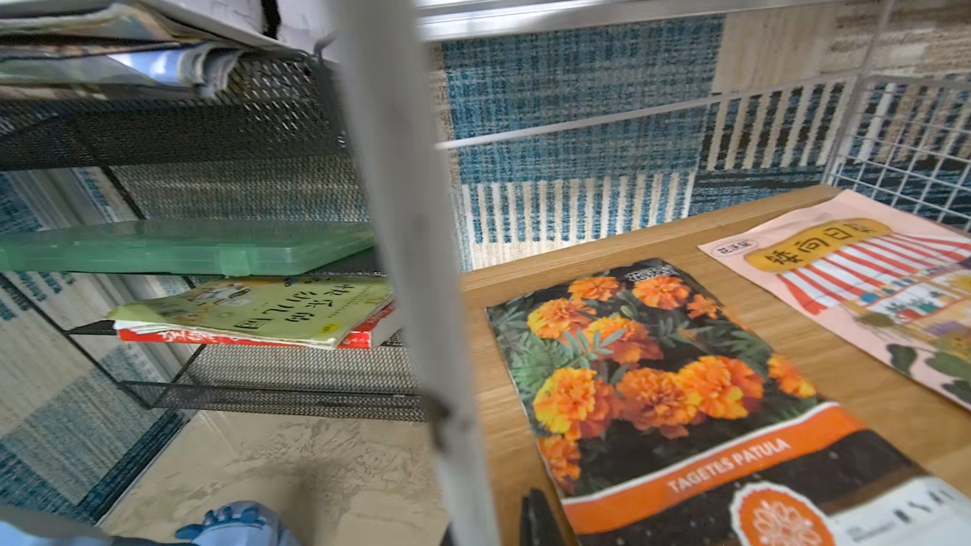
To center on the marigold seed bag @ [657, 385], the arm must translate right.
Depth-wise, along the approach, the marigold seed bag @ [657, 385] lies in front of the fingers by 5.2 cm.
